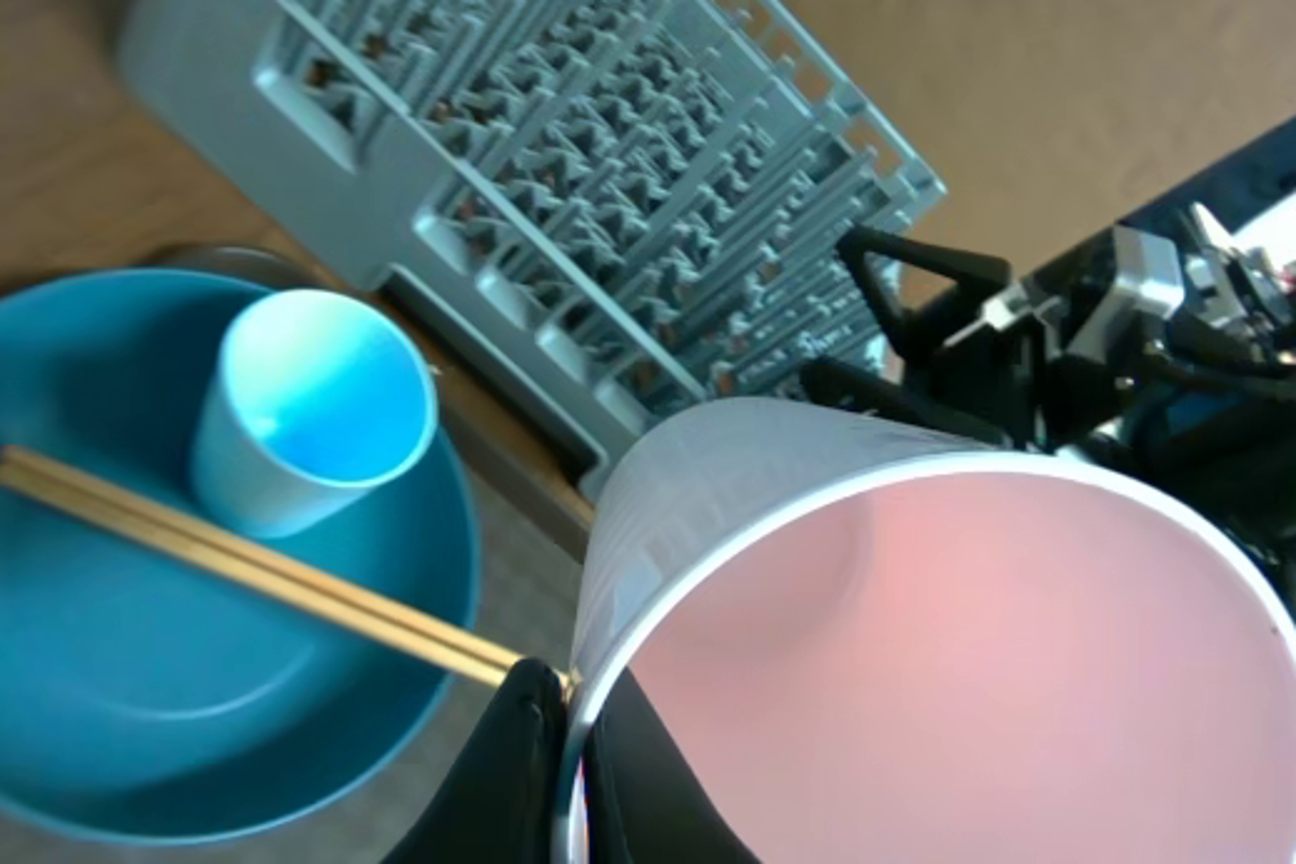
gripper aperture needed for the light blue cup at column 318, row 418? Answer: roughly 9.4 centimeters
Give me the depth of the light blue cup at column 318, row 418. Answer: roughly 33.0 centimeters
